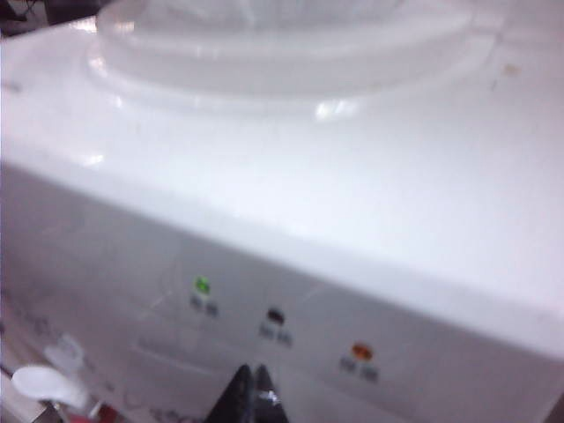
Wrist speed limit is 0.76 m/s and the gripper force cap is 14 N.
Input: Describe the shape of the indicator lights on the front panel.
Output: small and round
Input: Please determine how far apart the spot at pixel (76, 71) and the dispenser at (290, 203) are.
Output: 0.143m
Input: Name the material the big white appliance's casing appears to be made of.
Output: glossy plastic
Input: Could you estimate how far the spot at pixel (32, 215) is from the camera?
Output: 0.147m
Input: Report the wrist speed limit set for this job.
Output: 0.76 m/s
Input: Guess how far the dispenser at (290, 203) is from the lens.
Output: 0.106m
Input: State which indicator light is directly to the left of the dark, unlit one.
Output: the green light
